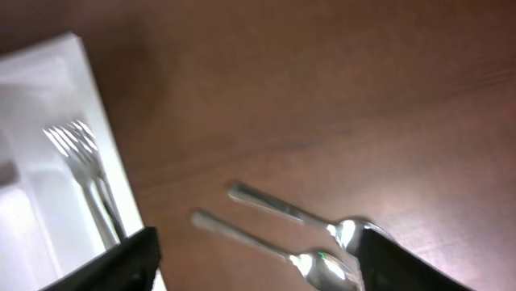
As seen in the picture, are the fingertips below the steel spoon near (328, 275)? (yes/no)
no
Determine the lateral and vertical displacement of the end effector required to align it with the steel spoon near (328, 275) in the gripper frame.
right 0.079 m and down 0.178 m
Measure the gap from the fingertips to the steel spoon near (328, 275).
0.235 m
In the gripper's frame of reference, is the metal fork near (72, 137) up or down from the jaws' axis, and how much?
down 0.042 m
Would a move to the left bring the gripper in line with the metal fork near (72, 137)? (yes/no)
yes
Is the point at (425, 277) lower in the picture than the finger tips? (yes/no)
yes
